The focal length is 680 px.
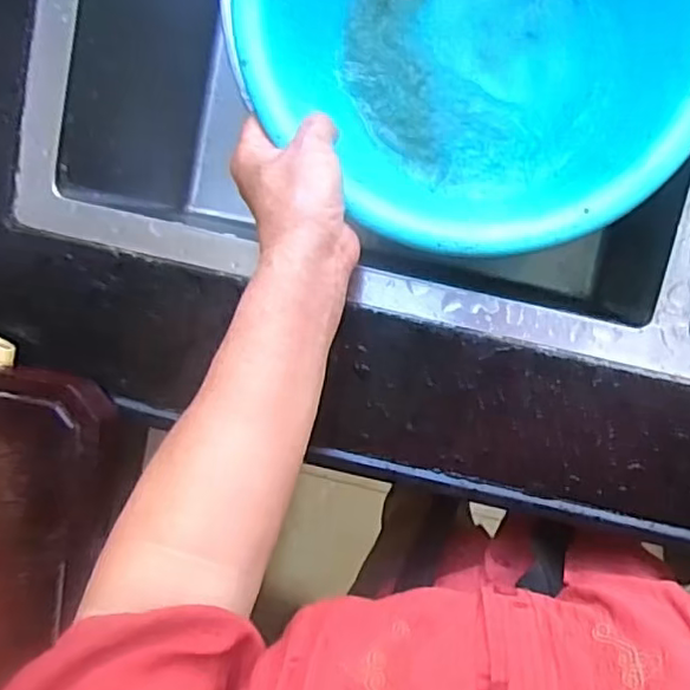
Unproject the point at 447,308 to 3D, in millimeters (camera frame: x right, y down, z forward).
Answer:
(68, -23, 431)

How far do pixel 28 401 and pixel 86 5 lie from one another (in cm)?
25.1

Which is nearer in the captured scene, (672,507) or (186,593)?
(186,593)

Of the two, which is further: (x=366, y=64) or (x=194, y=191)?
(x=194, y=191)

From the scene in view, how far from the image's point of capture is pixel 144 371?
0.486 metres

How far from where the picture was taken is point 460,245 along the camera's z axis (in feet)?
1.335

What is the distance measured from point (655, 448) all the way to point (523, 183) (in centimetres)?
20.9

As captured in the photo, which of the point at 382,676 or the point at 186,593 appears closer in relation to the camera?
the point at 382,676

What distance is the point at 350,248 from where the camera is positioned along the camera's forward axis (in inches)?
15.93

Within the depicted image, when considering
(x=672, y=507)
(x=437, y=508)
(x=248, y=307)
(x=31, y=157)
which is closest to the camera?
(x=248, y=307)

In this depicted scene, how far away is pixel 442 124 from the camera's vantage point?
502mm

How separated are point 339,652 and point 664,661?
0.450ft

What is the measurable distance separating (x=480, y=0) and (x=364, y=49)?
0.092 m

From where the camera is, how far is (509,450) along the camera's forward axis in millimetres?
439

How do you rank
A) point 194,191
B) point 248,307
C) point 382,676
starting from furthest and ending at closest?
point 194,191 → point 248,307 → point 382,676

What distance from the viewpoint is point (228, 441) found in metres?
0.363

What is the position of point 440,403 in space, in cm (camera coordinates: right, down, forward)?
(6.5, 3.9, 44.3)

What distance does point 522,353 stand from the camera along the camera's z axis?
1.410 ft

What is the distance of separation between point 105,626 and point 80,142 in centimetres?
32.6

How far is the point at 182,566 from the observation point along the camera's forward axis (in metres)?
0.349

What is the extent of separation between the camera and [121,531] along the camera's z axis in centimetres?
36.4

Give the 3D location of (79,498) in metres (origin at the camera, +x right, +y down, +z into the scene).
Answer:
(-0.168, 0.100, 0.472)

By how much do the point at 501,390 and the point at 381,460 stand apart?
0.305ft
